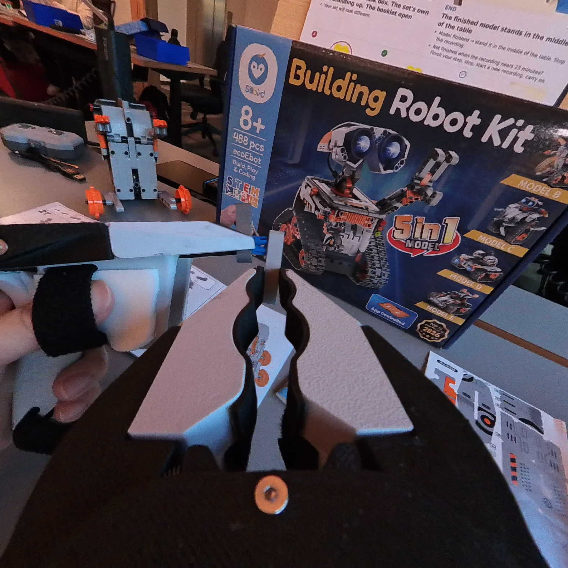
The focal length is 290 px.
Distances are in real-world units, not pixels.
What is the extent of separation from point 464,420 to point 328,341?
0.125 feet

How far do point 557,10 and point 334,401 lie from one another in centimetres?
43.0

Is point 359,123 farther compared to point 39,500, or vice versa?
point 359,123

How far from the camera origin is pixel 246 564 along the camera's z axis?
1.60 inches

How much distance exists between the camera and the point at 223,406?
0.221ft

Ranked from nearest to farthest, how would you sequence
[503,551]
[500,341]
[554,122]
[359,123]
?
[503,551] → [554,122] → [359,123] → [500,341]

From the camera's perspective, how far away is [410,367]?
0.263 feet

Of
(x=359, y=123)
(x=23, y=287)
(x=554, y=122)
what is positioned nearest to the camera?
(x=23, y=287)

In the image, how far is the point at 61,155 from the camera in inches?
18.41

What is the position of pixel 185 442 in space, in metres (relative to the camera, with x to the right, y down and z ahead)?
(-0.022, 0.035, 0.061)

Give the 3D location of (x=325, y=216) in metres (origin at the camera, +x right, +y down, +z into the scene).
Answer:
(0.044, -0.071, 0.312)

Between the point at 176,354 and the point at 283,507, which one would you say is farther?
the point at 176,354

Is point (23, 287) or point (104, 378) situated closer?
point (23, 287)

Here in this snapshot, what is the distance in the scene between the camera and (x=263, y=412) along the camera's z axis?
0.724 ft

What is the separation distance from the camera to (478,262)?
0.873ft

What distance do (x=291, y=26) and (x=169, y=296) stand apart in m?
0.392

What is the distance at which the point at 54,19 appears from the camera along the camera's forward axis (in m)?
2.004

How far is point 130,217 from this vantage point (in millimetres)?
392

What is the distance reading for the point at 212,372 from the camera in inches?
3.02

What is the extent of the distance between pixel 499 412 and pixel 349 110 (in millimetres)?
309

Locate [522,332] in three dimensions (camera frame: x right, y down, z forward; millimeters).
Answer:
(319, 66, 394)

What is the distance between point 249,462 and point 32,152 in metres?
0.565

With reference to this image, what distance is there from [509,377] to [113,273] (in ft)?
1.277
